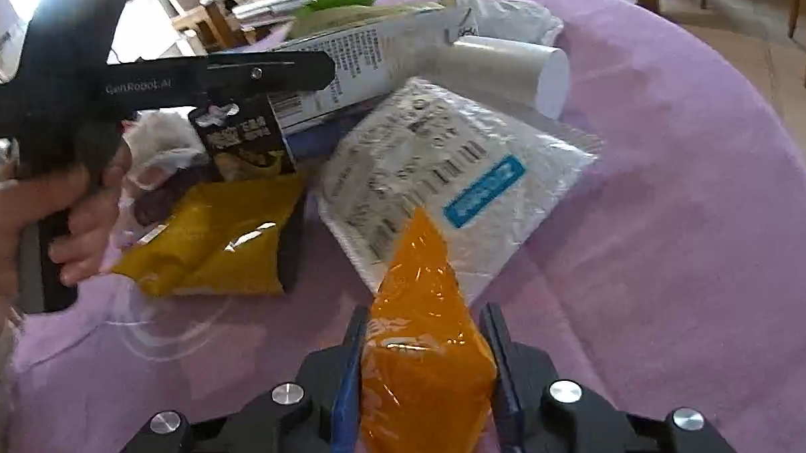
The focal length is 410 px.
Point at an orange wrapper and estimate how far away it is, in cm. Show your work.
Location: (420, 371)
Endpoints: (361, 357), (496, 379)
Span in the image = sqrt((496 - 361)^2 + (379 - 357)^2) = 137 px
Physical span: about 3.1 cm
Distance = focal length * physical span / span in the image = 410 * 3.1 / 137 = 9.3 cm
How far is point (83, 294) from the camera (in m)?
0.23
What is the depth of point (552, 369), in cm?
8.7
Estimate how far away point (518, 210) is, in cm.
14.2
